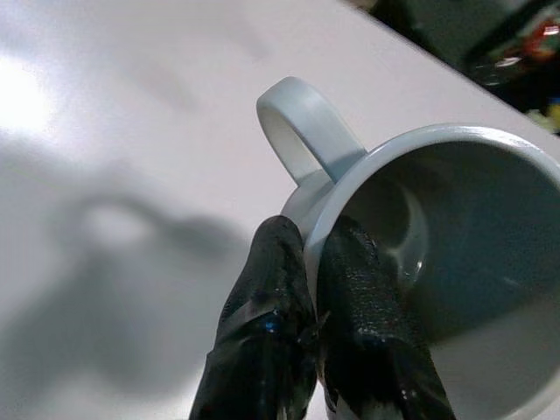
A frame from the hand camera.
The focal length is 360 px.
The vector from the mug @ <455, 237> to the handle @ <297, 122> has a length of 86 millimeters.
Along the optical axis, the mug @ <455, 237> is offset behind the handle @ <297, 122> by 49 millimeters.
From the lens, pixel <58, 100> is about 218 millimeters away.
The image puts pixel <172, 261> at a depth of 214 millimeters.
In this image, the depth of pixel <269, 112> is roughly 102 millimeters.
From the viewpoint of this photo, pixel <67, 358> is 175 millimeters away.
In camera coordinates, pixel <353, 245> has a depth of 74 millimeters.
